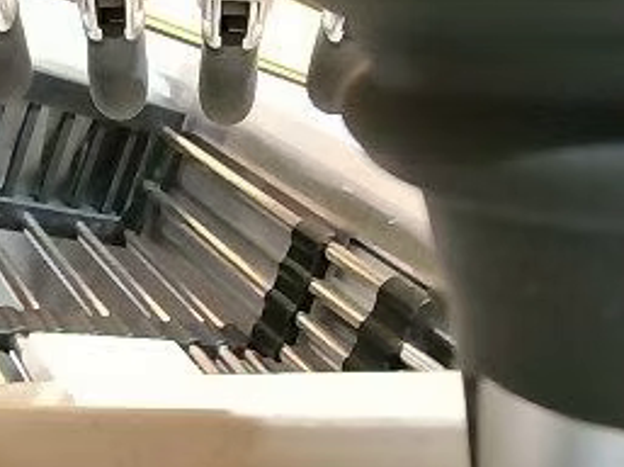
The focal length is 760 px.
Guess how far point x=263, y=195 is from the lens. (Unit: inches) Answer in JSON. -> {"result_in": 14.8}
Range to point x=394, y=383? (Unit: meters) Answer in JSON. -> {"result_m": 0.097}
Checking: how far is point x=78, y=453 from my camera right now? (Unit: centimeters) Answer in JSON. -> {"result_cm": 9.7}
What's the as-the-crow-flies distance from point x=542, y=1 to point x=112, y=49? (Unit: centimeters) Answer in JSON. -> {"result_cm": 13.6}
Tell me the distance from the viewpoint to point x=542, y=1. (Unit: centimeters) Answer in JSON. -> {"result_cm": 5.4}
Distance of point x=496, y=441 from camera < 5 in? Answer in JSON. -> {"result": true}
